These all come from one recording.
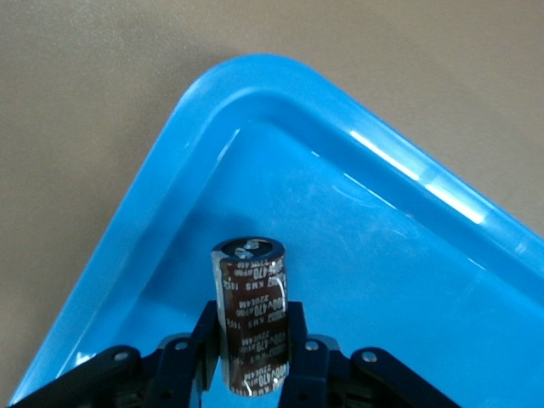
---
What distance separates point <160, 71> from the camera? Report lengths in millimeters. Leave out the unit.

144

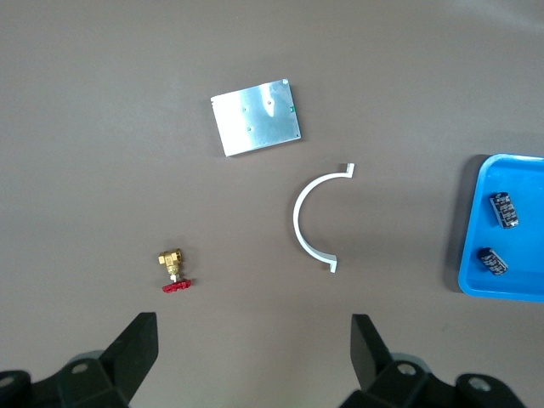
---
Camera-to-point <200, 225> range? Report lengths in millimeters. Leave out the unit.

612

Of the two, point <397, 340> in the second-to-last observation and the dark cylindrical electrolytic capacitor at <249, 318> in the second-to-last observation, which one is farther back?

point <397, 340> in the second-to-last observation

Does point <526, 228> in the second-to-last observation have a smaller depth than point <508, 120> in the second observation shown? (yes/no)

yes

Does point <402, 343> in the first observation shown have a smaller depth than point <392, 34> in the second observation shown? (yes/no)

yes

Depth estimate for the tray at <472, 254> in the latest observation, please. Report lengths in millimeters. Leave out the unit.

619

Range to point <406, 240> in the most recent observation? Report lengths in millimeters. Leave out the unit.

620

